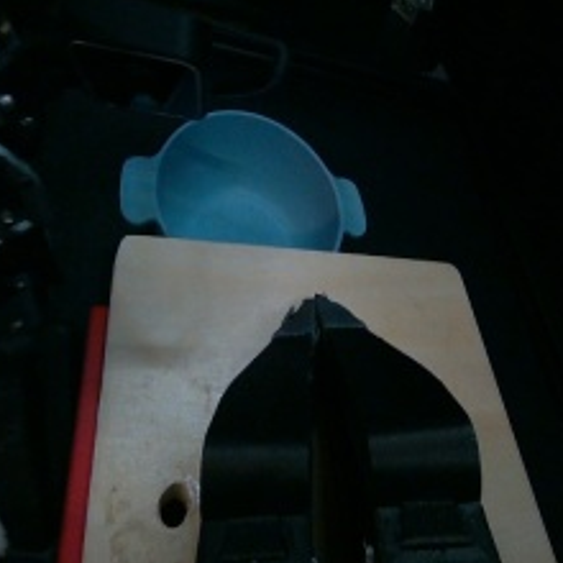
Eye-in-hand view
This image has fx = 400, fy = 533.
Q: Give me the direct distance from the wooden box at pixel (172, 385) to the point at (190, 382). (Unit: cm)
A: 0.7cm
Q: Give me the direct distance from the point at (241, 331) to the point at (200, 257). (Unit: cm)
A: 3.4cm
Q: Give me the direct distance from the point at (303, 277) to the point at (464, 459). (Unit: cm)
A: 12.5cm
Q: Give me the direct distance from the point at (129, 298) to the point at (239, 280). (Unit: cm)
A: 4.6cm
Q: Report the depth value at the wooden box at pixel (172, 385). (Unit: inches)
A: 5.9in
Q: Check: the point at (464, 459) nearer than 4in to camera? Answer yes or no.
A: yes
